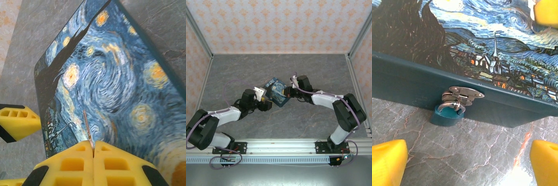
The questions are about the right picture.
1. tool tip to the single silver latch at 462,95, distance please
roughly 3.2 centimeters
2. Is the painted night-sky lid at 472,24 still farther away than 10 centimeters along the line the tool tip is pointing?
no
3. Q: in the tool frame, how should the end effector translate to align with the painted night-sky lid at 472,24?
0.2 centimeters to the right; 6.2 centimeters up
